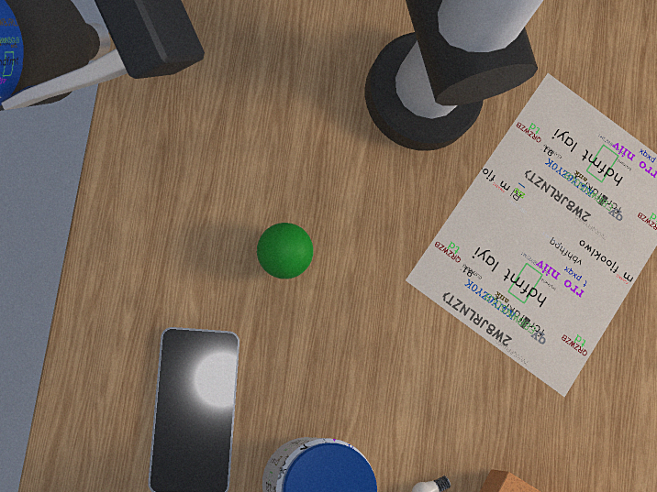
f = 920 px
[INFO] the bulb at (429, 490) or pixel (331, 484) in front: pixel (331, 484)
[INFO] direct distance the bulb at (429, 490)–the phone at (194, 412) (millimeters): 245
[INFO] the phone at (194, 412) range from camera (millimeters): 895
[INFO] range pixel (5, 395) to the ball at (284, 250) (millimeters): 894
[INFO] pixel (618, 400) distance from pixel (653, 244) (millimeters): 181
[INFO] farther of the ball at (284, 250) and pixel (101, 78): ball at (284, 250)
